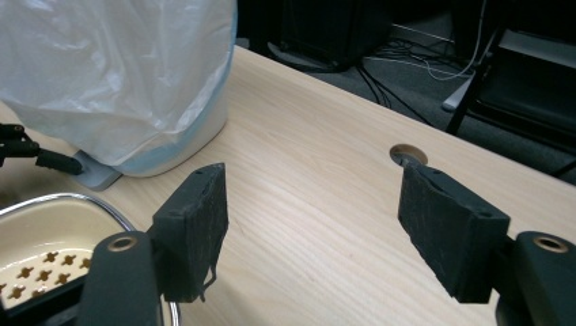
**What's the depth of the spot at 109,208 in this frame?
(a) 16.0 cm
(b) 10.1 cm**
a

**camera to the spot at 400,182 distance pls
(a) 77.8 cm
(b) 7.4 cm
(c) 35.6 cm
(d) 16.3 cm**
c

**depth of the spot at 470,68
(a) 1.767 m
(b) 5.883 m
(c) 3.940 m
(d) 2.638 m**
a

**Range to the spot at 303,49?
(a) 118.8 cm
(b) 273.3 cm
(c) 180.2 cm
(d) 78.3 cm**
c

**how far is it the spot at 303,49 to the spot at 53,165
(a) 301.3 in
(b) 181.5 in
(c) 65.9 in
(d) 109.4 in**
c

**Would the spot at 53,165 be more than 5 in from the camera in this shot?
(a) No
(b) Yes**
b

